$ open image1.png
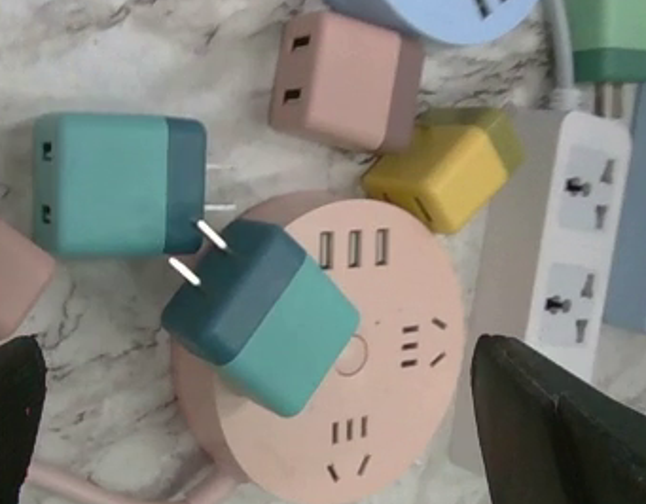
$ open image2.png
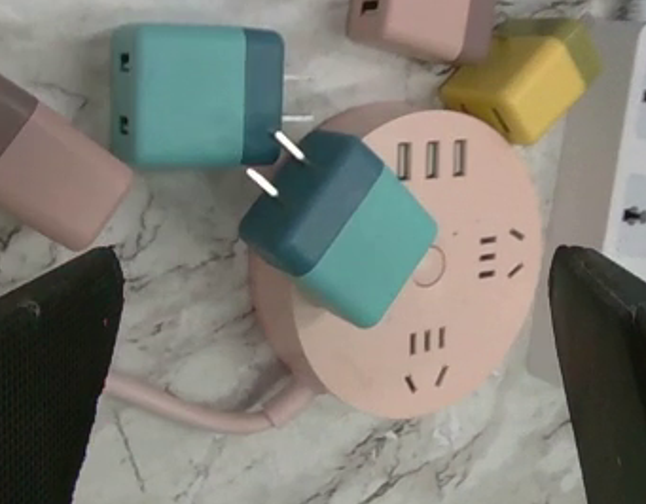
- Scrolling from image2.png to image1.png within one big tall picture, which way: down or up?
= up
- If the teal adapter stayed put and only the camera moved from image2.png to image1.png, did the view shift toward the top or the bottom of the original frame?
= the top
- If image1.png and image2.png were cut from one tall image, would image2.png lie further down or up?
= down
